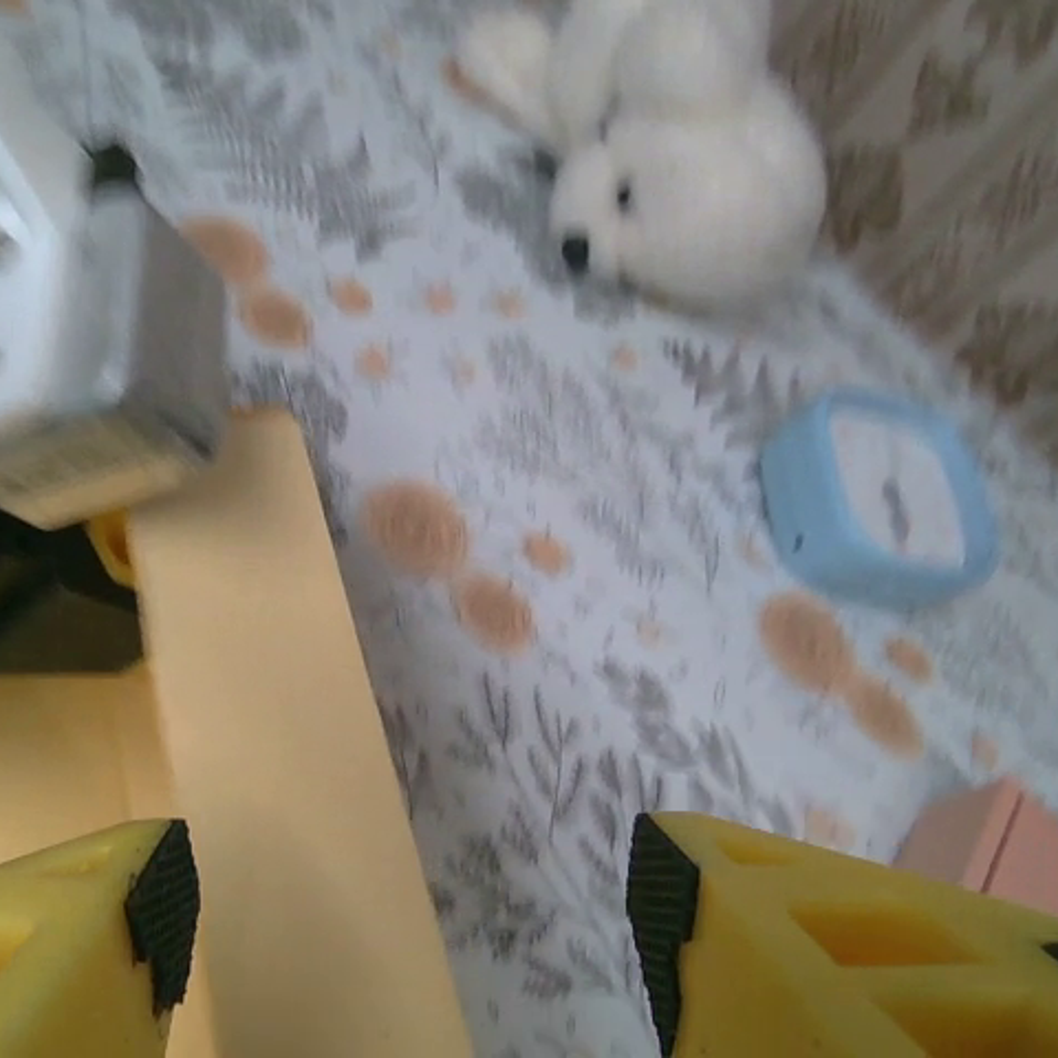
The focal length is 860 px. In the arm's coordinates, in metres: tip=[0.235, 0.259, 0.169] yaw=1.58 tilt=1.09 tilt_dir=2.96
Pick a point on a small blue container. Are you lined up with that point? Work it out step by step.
Small blue container: at (880, 519)
Going straight down, the gripper lands at: (202, 1016)
Error right in the picture ≈ 0.259 m
Error up in the picture ≈ 0.186 m
Picture right, in the arm's axes = (cos(yaw), sin(yaw)) = (cos(1.58), sin(1.58)) = (-0.009, 1.000)
Picture up, in the arm's axes = (-sin(yaw), cos(yaw)) = (-1.000, -0.009)
Move = error right · picture right + error up · picture up = 0.259 · (-0.009, 1.000) + 0.186 · (-1.000, -0.009) = (-0.188, 0.257) m
New position = tip + move = (0.235, 0.259) + (-0.188, 0.257) = (0.047, 0.516) m
Distance to move = √((-0.188)² + 0.257²) = 0.318 m
Lined up (within 0.02 m)? 0.318 ≥ 0.02, so no
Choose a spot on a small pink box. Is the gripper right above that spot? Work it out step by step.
Small pink box: at (988, 838)
Going straight down, the gripper lands at: (202, 1016)
Error right in the picture ≈ 0.242 m
Error up in the picture ≈ 0.050 m
Picture right, in the arm's axes = (cos(yaw), sin(yaw)) = (cos(1.58), sin(1.58)) = (-0.009, 1.000)
Picture up, in the arm's axes = (-sin(yaw), cos(yaw)) = (-1.000, -0.009)
Move = error right · picture right + error up · picture up = 0.242 · (-0.009, 1.000) + 0.050 · (-1.000, -0.009) = (-0.052, 0.242) m
New position = tip + move = (0.235, 0.259) + (-0.052, 0.242) = (0.183, 0.501) m
Distance to move = √((-0.052)² + 0.242²) = 0.248 m
Lined up (within 0.02 m)? 0.248 ≥ 0.02, so no
